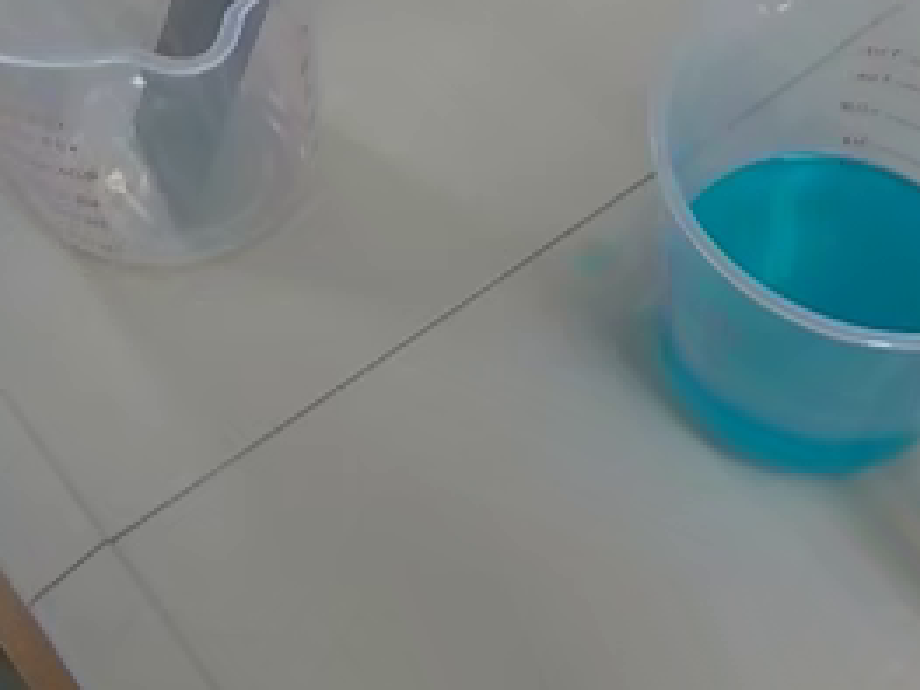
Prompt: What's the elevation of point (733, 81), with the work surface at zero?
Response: approximately 6.5 cm

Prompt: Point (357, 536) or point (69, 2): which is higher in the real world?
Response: point (69, 2)

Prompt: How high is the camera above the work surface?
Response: approximately 29.7 cm

